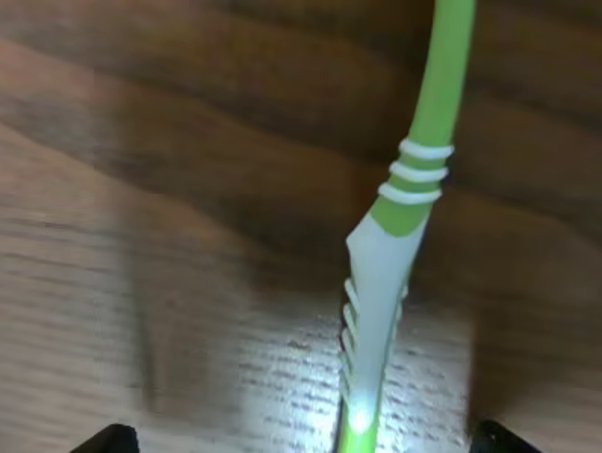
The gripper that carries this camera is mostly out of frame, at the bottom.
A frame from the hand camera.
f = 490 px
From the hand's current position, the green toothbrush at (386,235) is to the right.
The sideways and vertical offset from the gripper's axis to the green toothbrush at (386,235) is 0.017 m to the right and 0.042 m up.
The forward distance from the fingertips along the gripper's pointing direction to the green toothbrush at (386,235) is 0.007 m.
